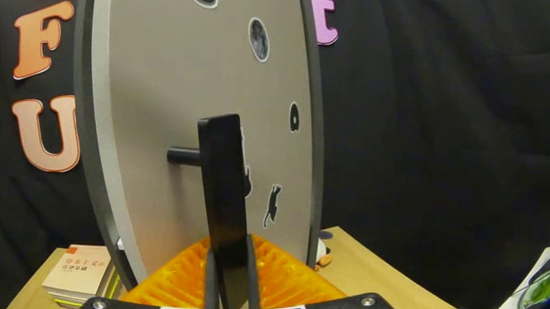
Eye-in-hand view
Need depth of pixel (320, 17) from the camera. [centimeters] Answer: ~84.1 centimetres
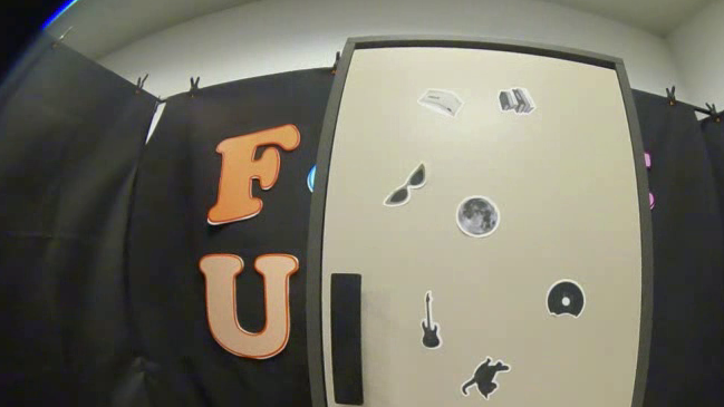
Need depth of the black handle strip at (347, 337) from the camera. [centimeters] Answer: ~30.1 centimetres
